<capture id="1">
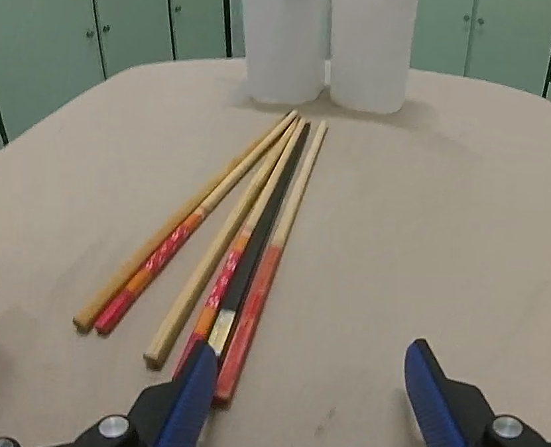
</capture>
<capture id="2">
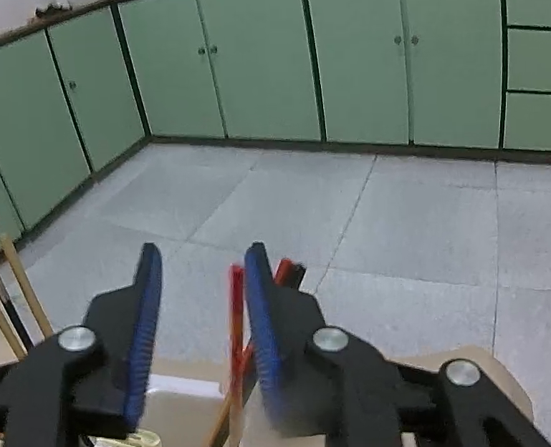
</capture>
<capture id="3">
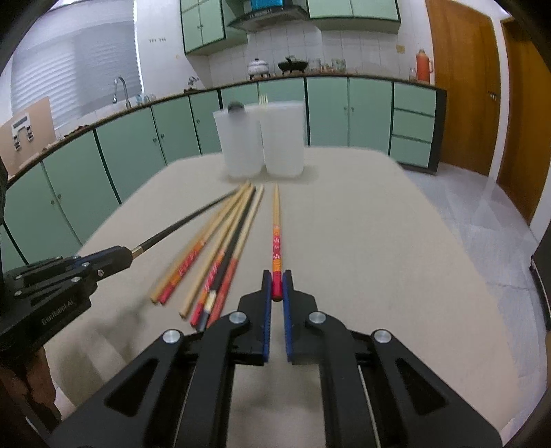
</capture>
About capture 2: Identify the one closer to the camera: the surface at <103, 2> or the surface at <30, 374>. The surface at <30, 374>
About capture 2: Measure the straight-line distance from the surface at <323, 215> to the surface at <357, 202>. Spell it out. Fourteen centimetres
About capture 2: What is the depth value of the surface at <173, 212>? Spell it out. One hundred sixty-one centimetres
